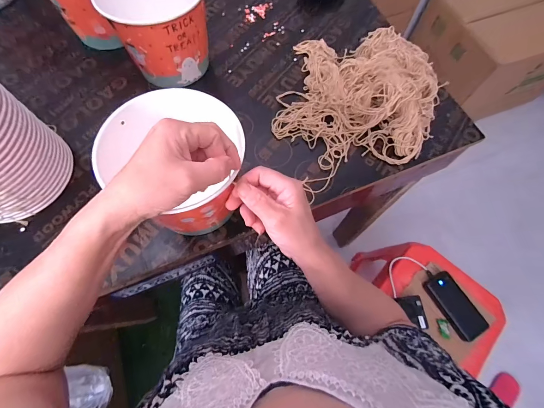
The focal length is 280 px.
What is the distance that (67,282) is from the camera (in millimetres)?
236

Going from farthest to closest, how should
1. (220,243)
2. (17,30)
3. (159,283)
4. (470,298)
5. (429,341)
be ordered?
(470,298) > (17,30) > (159,283) > (220,243) > (429,341)

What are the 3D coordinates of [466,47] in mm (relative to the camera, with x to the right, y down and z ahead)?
(888, -713, 1260)

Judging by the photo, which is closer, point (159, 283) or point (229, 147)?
point (229, 147)

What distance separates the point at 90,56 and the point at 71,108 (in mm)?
133

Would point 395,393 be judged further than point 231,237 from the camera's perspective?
No

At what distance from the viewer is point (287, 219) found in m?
0.293

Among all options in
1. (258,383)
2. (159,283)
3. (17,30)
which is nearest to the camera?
(258,383)

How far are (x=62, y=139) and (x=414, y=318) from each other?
811 millimetres

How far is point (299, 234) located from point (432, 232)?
5.778ft

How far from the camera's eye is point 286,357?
0.271 meters

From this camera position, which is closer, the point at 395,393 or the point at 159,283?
the point at 395,393

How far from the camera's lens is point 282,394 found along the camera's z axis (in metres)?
0.232

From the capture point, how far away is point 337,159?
0.467m

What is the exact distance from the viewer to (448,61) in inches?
52.42

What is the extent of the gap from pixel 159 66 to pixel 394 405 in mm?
546

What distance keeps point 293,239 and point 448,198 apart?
1.695 metres

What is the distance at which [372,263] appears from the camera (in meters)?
1.087

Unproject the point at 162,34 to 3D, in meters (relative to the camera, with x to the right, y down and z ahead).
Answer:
(-0.162, -0.252, 0.410)

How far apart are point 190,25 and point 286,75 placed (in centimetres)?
19.1

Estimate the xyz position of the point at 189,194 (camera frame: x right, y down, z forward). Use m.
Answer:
(-0.070, -0.008, 0.232)

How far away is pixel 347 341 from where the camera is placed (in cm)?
30.5

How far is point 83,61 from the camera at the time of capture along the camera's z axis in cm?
53.6
